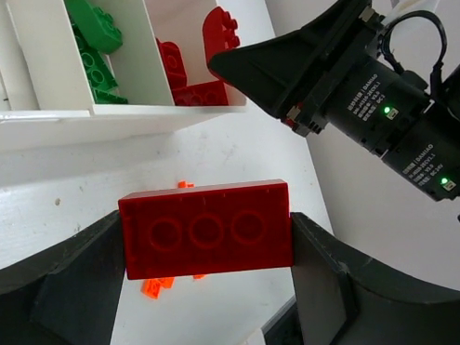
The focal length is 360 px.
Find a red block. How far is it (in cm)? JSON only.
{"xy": [225, 228], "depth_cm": 12.9}
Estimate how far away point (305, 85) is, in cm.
26.6
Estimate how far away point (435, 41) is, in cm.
64.4
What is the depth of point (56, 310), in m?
0.08
